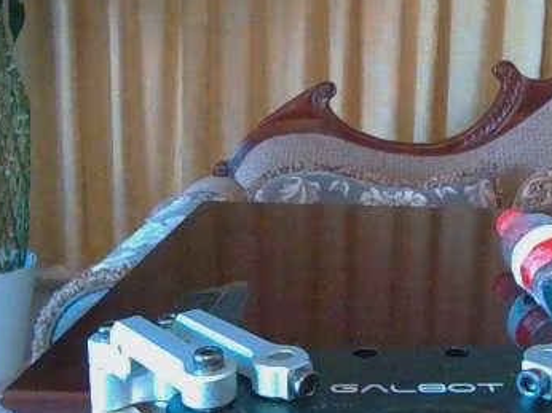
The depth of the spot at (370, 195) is 1.7 meters.
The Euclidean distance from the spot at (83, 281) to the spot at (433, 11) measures 1.7 meters.
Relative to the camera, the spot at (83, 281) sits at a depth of 1.2 meters.
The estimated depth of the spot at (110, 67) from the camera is 2.5 meters.
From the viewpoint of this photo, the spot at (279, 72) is 2.4 meters away.
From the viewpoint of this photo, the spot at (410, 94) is 2.4 meters away.
